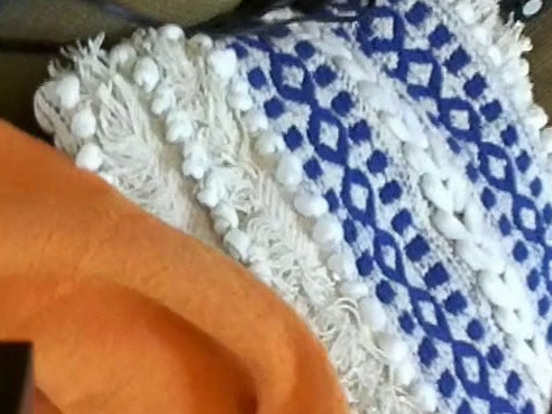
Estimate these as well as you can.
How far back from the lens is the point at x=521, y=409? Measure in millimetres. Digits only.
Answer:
621
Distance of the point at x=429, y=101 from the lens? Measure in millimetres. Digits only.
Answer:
668
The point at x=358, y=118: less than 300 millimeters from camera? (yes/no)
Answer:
no
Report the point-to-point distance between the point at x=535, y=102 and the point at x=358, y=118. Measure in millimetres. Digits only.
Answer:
228
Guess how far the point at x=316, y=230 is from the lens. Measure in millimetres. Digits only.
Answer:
540
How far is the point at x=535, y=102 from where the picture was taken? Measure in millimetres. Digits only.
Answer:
786
